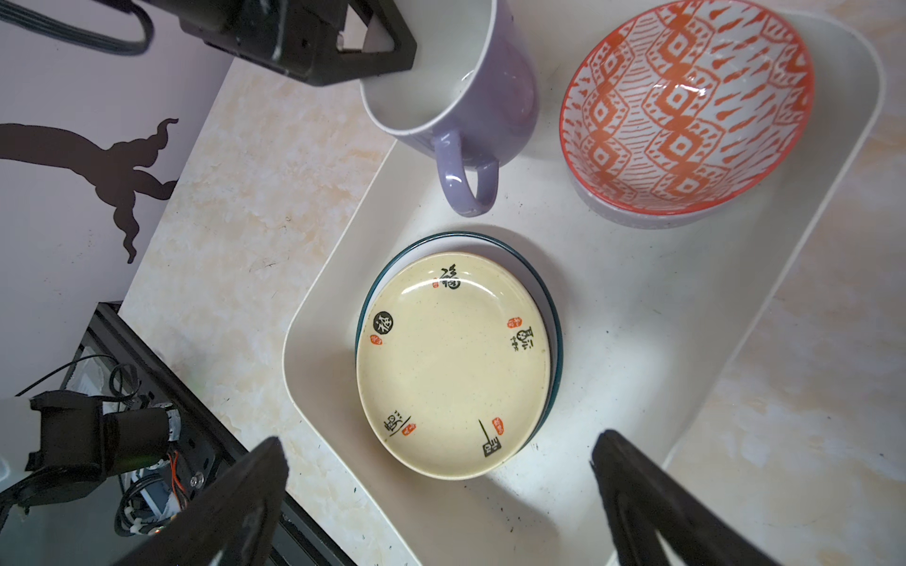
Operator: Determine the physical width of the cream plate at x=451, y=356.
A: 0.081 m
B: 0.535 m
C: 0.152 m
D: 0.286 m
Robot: C
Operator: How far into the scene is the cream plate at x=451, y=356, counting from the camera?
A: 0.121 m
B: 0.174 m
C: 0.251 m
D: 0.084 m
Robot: C
